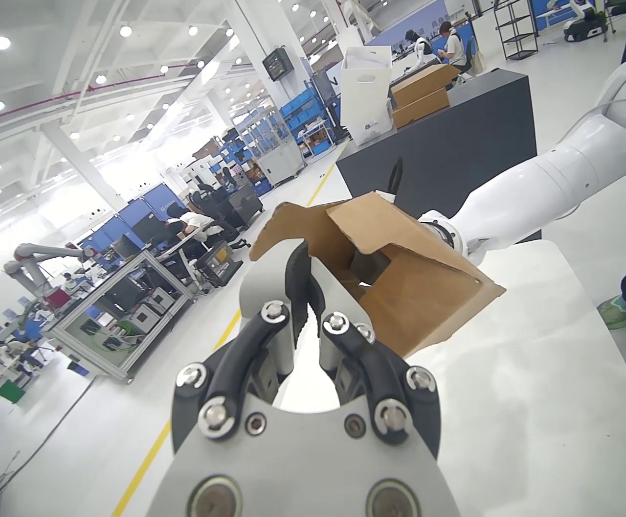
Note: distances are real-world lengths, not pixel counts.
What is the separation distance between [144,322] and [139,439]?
126.4cm

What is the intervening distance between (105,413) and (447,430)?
3.12 metres

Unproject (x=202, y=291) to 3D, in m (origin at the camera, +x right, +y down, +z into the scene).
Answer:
(-1.378, 0.390, 3.099)

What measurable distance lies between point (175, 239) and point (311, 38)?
7346 mm

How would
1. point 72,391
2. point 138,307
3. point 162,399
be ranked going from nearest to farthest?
1. point 162,399
2. point 138,307
3. point 72,391

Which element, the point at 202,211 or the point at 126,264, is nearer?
the point at 126,264

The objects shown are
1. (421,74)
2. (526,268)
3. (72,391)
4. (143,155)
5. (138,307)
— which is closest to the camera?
(526,268)

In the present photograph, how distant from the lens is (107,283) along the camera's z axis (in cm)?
244.4

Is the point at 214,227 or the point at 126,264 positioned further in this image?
the point at 214,227

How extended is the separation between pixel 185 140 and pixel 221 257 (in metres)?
6.35

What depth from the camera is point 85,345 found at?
215.6 centimetres

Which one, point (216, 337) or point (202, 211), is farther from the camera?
point (202, 211)

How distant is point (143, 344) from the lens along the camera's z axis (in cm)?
247.4

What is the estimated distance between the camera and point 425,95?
34.66 inches

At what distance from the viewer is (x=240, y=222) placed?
4.49 meters

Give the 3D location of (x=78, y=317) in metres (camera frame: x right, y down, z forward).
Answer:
(-2.282, 0.553, 2.216)

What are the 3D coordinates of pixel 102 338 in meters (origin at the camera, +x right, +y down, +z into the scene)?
(-2.103, 0.793, 2.309)

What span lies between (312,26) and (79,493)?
9944mm

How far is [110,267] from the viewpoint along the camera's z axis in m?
3.03

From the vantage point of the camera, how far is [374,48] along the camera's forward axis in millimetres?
976

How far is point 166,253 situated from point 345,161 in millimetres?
2593

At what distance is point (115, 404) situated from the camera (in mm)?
2204

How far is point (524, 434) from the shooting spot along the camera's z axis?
0.29m
